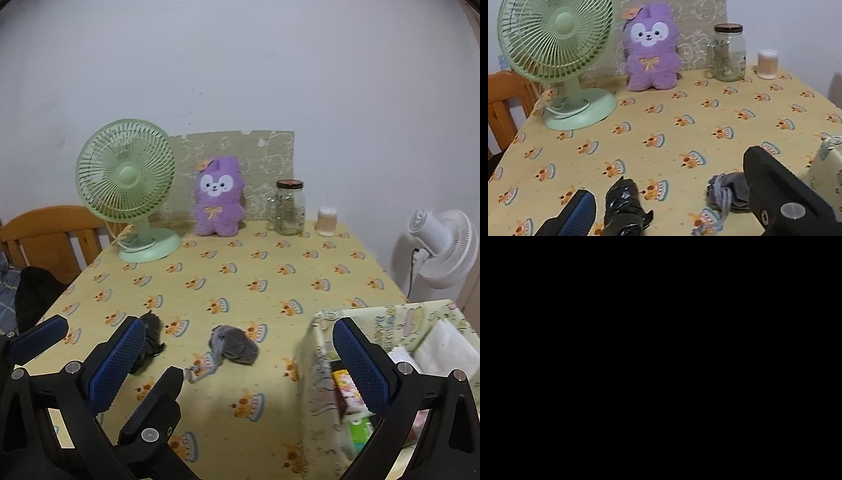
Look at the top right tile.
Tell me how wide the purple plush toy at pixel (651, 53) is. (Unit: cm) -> The span of the purple plush toy at pixel (651, 53) from edge to edge is 13.1cm.
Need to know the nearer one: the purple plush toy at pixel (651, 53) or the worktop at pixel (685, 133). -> Measured from the camera, the closer of the purple plush toy at pixel (651, 53) and the worktop at pixel (685, 133) is the worktop.
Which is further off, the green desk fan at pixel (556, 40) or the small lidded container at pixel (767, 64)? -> As for the green desk fan at pixel (556, 40) and the small lidded container at pixel (767, 64), the farther away is the small lidded container.
